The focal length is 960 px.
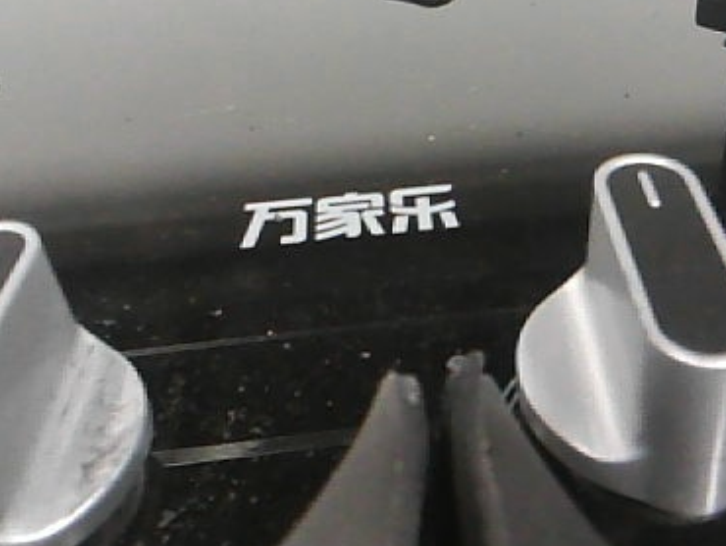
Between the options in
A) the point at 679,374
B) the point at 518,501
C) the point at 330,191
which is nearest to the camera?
the point at 518,501

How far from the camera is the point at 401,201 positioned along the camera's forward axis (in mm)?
211

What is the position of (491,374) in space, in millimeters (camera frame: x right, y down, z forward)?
(23, 18, 171)

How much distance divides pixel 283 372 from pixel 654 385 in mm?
74

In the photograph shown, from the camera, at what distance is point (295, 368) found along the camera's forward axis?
177mm

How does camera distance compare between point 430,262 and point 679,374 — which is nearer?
point 679,374

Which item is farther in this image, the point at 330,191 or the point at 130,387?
the point at 330,191

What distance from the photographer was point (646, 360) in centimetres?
12.2

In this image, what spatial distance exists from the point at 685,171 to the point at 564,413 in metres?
0.041

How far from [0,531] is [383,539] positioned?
3.02 inches

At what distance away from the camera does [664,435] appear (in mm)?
125

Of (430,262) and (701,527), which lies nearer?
(701,527)

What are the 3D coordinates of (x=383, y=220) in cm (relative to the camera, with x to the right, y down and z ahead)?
(0.4, -1.1, 20.6)

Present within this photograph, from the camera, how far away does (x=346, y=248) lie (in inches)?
7.90

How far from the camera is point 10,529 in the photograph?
0.131 metres

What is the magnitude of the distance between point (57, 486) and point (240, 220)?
0.085 m

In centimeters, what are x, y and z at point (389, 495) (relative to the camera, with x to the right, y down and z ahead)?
(0.2, 1.7, 7.9)

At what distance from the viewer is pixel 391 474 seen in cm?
8.3

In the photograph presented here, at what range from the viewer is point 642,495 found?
0.133 meters

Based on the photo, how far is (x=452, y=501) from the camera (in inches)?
3.57

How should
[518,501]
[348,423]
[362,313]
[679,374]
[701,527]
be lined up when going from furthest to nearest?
[362,313] → [348,423] → [701,527] → [679,374] → [518,501]

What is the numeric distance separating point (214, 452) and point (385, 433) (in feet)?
0.261

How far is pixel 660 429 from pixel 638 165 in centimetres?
4.2
